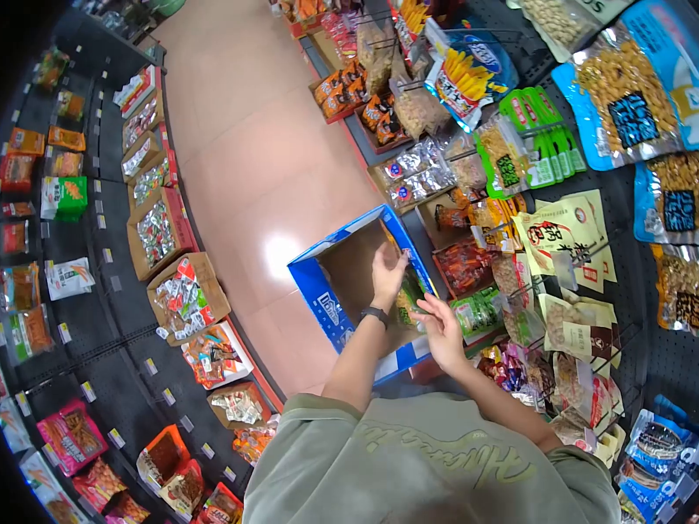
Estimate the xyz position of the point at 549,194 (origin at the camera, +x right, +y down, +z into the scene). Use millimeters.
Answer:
(483, -176, 506)

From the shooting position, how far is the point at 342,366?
1.305 ft

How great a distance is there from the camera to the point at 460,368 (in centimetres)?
34.9

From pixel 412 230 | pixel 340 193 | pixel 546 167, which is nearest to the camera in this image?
pixel 546 167

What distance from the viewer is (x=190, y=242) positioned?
1.128m

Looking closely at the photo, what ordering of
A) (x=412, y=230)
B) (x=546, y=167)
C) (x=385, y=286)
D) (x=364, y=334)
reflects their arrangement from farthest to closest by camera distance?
(x=412, y=230)
(x=385, y=286)
(x=364, y=334)
(x=546, y=167)

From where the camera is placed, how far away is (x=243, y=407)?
1.133 m

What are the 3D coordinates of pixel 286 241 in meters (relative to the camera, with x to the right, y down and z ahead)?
(-0.313, -0.101, 1.306)

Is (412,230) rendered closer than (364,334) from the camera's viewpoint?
No

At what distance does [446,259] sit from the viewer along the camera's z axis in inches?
37.90

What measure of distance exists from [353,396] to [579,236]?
1.535 feet

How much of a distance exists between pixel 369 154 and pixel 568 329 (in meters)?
0.927

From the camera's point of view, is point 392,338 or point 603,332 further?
point 392,338

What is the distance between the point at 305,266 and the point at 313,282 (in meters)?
0.039

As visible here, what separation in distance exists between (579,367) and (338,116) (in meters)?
1.120

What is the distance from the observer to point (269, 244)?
4.491 ft

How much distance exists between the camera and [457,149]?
682 mm

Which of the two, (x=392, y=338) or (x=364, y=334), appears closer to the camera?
(x=364, y=334)

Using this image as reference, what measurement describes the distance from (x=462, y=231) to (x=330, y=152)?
0.665 m

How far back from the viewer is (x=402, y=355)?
0.551m

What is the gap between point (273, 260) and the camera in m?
1.357

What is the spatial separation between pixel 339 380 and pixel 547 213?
480mm

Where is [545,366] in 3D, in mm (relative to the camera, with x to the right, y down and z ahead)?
(631, 341, 655)
